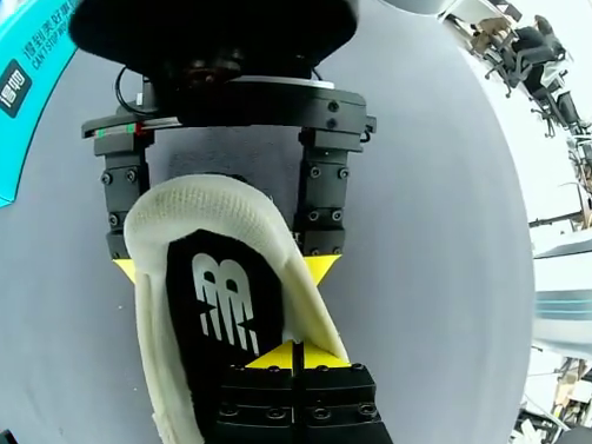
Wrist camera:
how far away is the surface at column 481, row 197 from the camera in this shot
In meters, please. 0.232 m
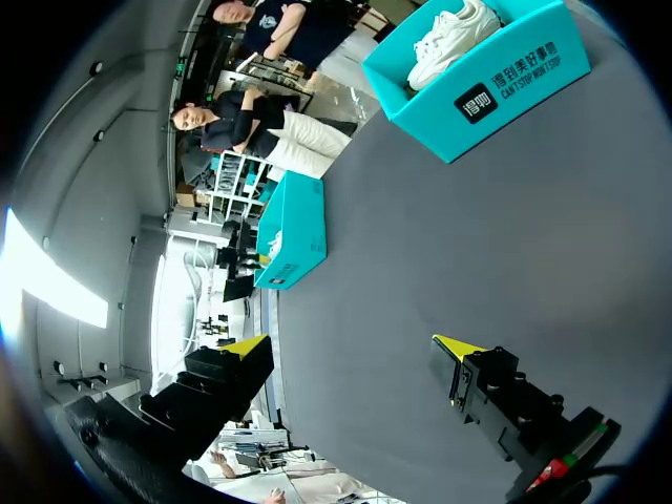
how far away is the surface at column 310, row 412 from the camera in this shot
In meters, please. 0.607 m
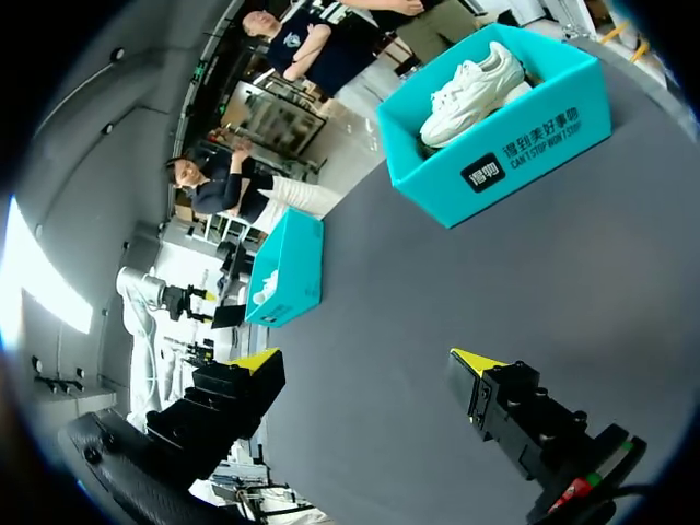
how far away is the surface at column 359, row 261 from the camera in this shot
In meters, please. 0.558 m
